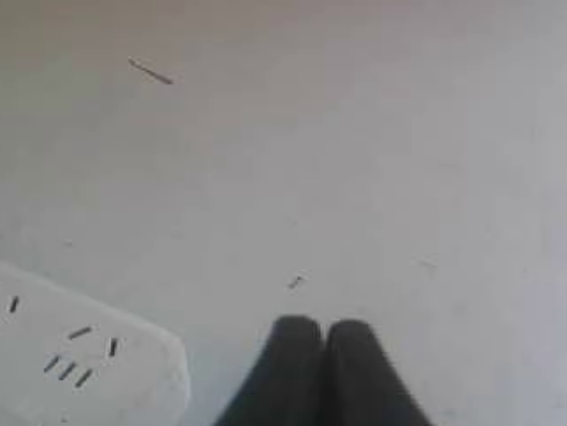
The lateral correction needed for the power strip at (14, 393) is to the left.
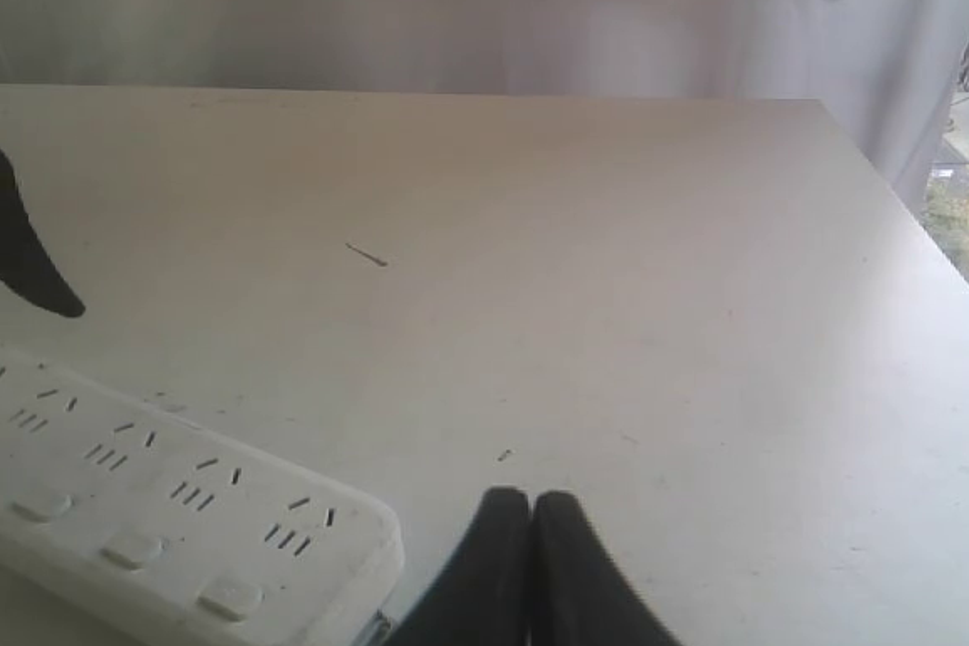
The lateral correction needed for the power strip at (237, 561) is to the left.
